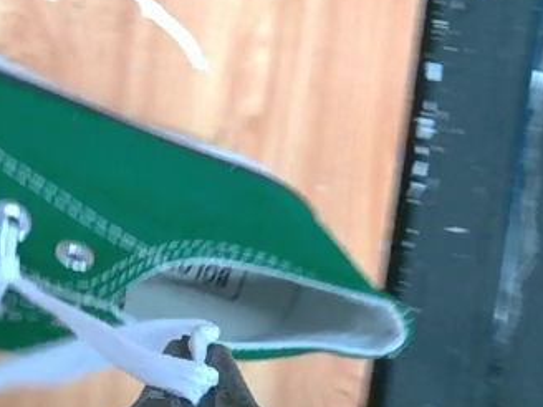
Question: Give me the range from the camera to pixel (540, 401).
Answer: 376 millimeters.

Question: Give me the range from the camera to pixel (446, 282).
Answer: 335 millimeters.

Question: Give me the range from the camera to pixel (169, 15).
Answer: 251 millimeters.

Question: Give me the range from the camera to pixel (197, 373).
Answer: 121 millimeters.

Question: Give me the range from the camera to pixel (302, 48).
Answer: 281 millimeters.

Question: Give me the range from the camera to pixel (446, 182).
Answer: 329 millimeters.

